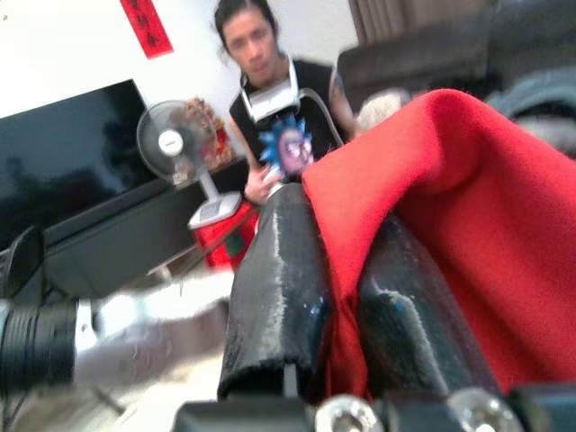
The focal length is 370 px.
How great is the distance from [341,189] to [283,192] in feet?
0.04

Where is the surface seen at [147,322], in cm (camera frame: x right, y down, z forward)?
(-9.8, 8.2, 26.0)

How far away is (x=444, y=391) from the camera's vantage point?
0.06 m

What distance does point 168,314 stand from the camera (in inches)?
10.46

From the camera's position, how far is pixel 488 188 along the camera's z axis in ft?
0.23

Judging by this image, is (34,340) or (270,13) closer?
(34,340)

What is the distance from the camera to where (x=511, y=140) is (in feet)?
0.22

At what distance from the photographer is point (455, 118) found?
7.1 centimetres

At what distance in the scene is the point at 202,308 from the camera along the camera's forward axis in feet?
0.89

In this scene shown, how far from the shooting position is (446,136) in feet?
0.23

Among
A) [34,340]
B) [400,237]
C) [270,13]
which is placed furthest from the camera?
[270,13]

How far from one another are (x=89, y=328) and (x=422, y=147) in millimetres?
262

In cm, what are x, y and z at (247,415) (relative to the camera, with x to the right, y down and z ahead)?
(-0.5, 3.0, 5.2)

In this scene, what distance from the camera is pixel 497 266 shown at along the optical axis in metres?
0.07

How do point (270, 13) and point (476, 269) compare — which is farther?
point (270, 13)

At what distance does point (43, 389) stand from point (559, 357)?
11.41 inches

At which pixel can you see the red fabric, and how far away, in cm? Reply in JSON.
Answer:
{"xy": [467, 225], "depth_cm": 7.3}
